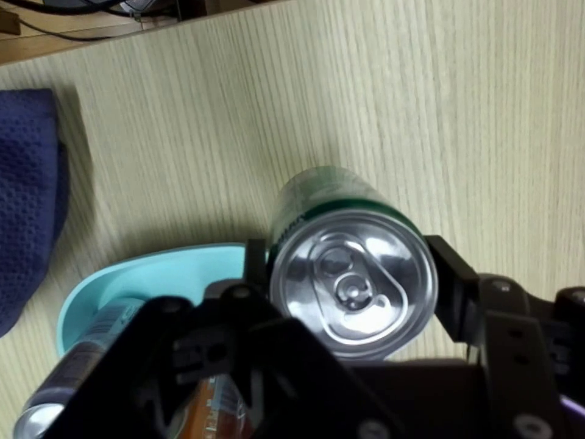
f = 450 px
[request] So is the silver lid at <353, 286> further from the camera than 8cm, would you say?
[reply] Yes.
